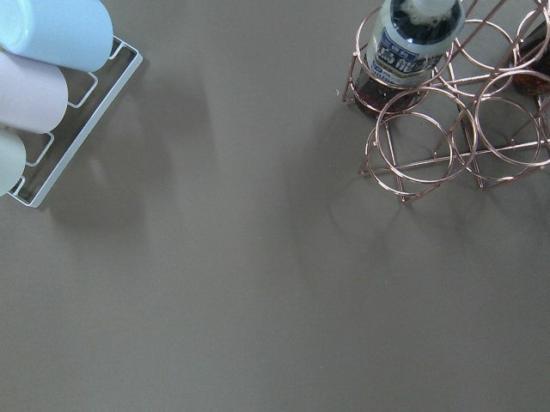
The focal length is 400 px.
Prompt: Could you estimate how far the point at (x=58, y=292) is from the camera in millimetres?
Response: 461 mm

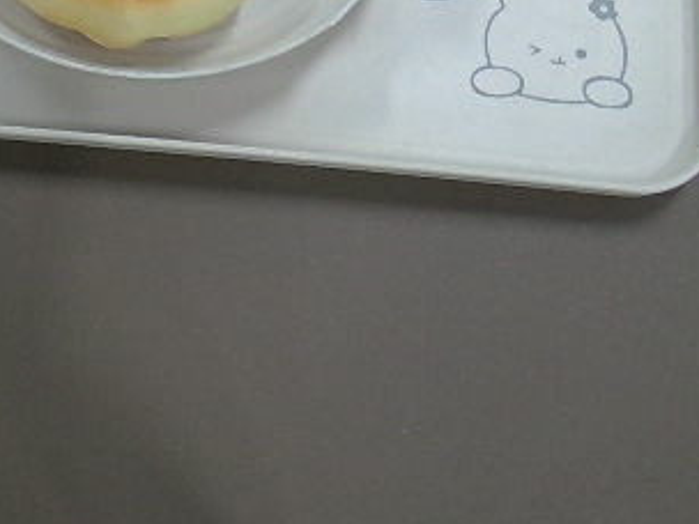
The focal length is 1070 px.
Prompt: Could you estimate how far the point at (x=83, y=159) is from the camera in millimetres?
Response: 365 mm

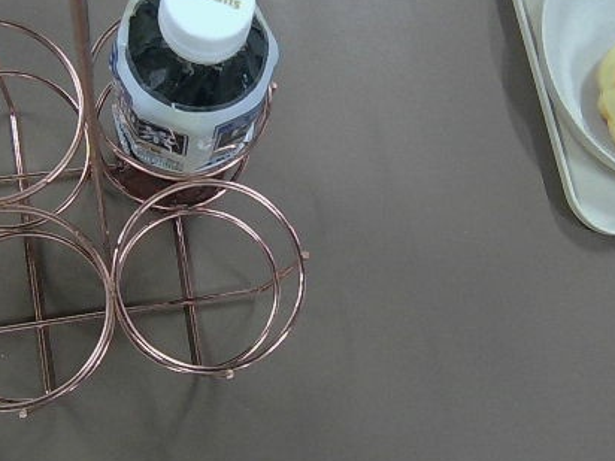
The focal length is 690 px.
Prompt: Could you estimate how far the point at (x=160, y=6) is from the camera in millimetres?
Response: 224 mm

